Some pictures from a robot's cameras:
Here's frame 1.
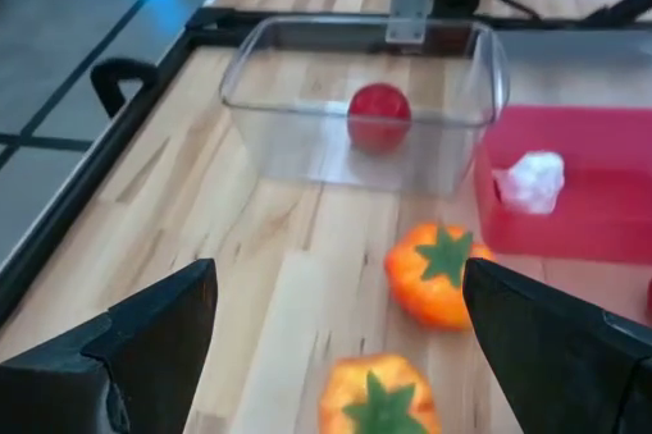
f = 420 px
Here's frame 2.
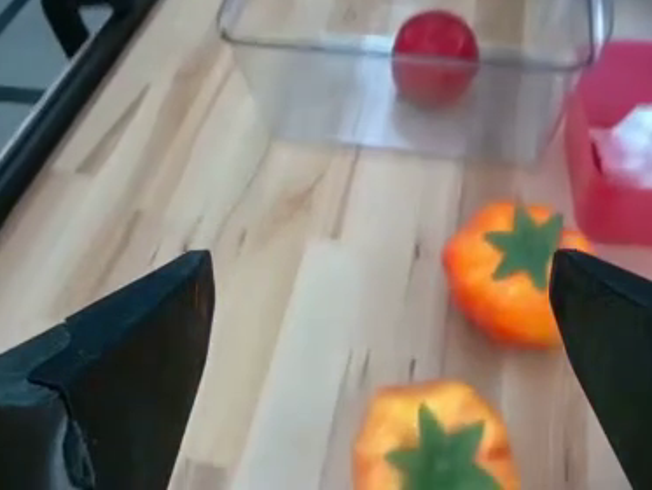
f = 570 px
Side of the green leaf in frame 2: right.
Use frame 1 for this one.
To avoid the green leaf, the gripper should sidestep left.
